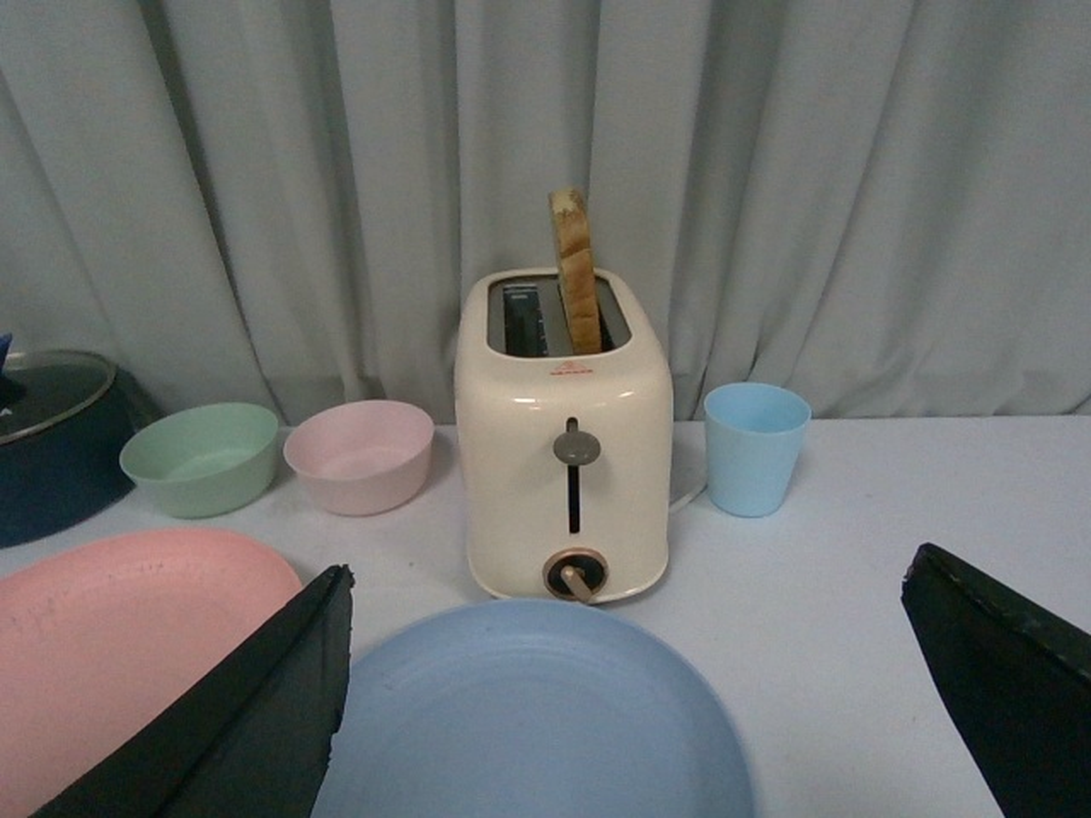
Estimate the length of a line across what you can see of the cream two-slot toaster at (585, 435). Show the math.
Actual span ≈ 12.2 cm
Opposite edges: (459, 435), (670, 435)
Span in the image = 670 - 459 = 211 px
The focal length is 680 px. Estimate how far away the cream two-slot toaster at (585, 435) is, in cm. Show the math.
Distance = focal length * actual span / span in the image = 680 * 12.2 / 211 = 39.3 cm
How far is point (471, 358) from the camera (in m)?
0.405
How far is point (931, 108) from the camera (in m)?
0.482
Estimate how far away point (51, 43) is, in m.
0.444
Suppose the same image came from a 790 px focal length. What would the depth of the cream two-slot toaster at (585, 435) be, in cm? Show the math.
Distance = focal length * actual span / span in the image = 790 * 12.2 / 211 = 45.7 cm
